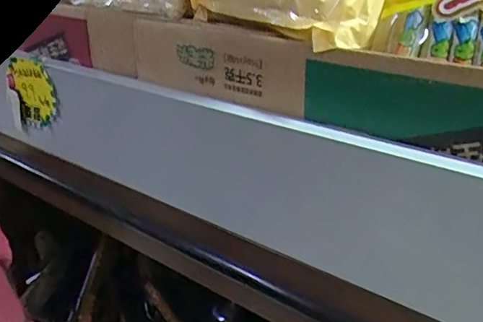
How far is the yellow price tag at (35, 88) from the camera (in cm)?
74.3
